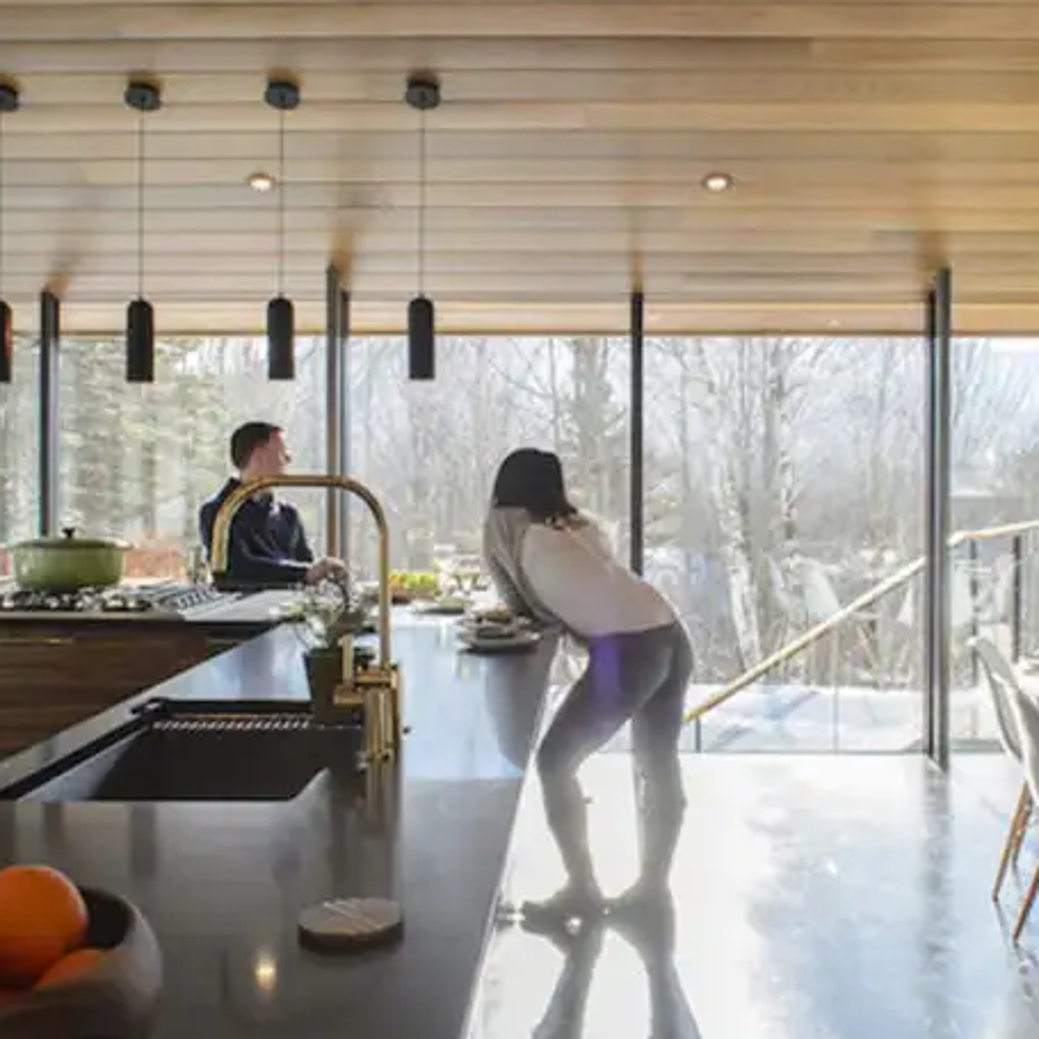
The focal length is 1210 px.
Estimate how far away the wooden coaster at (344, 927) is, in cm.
122.1
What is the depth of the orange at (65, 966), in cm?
89.6
